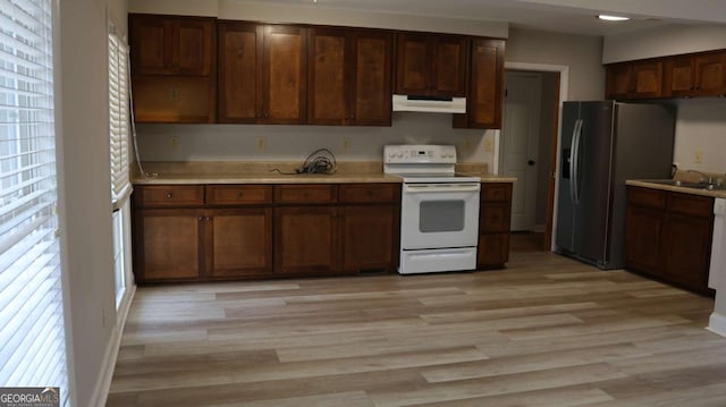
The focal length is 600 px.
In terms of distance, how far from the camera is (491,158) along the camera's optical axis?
623 cm

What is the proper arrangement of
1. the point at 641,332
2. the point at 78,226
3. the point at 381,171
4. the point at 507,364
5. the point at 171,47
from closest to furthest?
the point at 78,226 → the point at 507,364 → the point at 641,332 → the point at 171,47 → the point at 381,171

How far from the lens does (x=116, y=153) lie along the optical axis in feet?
12.6

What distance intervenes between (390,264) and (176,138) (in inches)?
87.2

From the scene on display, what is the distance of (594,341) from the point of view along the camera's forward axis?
3844mm

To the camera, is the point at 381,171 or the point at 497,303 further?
the point at 381,171

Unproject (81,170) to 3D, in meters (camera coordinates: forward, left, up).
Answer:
(2.40, 1.13, 0.13)

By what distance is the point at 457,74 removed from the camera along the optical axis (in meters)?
5.61

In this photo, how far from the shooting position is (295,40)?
5.20m

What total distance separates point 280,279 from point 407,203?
1296 millimetres

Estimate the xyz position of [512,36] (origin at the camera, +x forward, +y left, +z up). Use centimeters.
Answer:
(614, -153, 171)

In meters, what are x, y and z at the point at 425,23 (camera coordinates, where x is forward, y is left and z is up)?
(5.50, -0.58, 1.66)

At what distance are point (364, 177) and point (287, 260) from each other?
102cm

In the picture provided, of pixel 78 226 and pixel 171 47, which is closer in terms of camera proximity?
pixel 78 226

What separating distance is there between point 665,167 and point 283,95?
3.81m

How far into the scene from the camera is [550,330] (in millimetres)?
4031

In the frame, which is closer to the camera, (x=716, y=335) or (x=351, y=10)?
(x=716, y=335)

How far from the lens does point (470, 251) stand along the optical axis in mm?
5551

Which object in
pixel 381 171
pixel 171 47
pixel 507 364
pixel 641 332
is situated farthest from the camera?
pixel 381 171

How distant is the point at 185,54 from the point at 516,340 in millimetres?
3389

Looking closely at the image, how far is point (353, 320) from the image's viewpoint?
13.6 ft

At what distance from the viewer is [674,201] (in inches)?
206

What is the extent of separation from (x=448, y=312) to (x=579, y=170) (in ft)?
8.50
